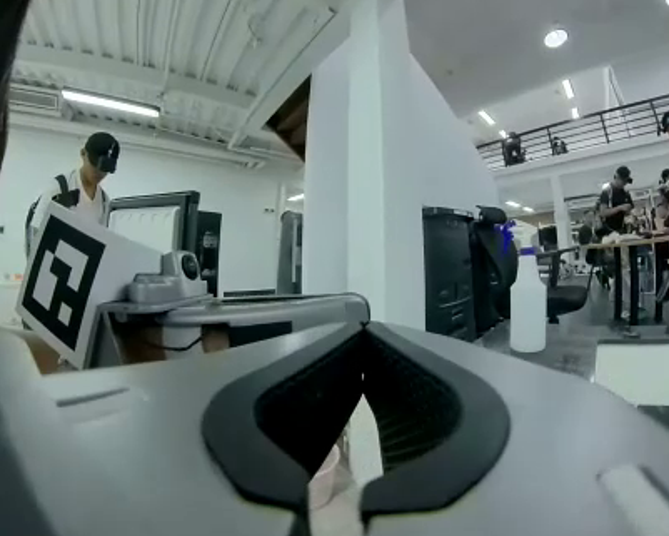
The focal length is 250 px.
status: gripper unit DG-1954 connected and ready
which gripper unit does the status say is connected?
it's unit DG-1954.
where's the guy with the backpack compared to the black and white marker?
he's standing just behind the marker.
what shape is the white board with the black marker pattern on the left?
square
Kindly provide the distance between pixel (257, 192) and the spray bottle near (529, 293). (in centimetres) Say it as you would aloud.
Four hundred twenty-two centimetres.
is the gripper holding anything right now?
nothing that i can see
